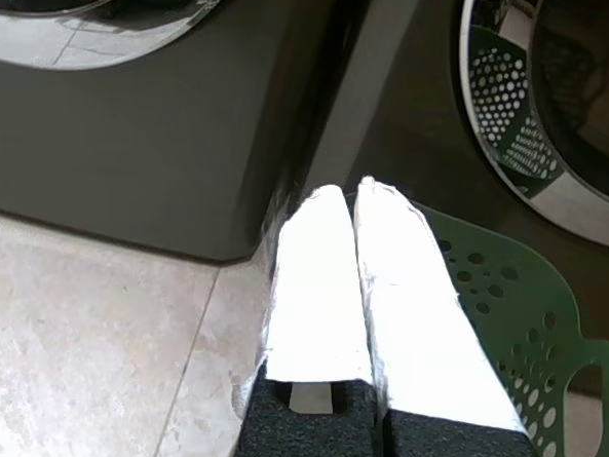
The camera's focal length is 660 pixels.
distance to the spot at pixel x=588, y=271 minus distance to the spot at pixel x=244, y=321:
-14 centimeters
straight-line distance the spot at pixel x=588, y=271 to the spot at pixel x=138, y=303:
58 centimeters
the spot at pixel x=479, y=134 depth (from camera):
69 centimeters
